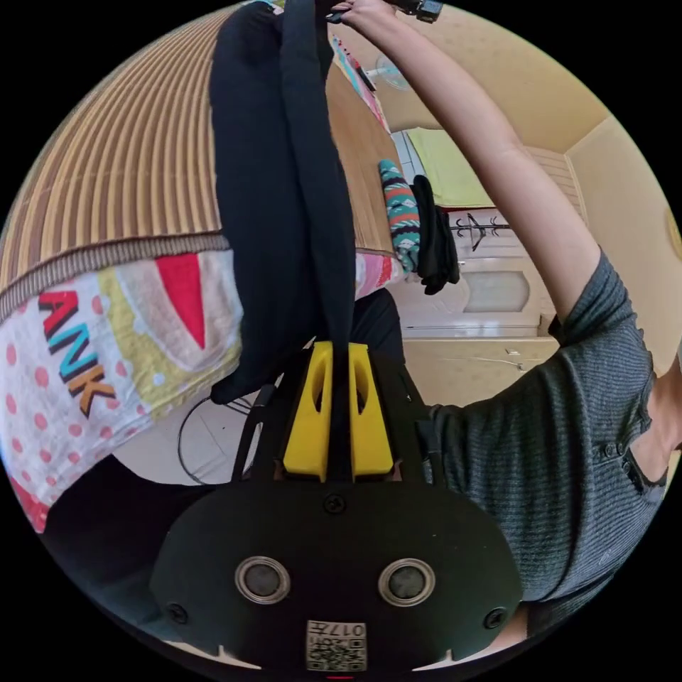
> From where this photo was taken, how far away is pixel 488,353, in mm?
Approx. 1512 mm.
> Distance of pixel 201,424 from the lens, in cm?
Approx. 73.1 cm.
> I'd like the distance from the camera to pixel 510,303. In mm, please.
Approx. 2074 mm.
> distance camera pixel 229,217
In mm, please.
Approx. 114 mm.
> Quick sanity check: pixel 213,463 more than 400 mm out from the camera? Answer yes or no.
Yes.
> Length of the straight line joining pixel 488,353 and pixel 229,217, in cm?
Approx. 195.6 cm.
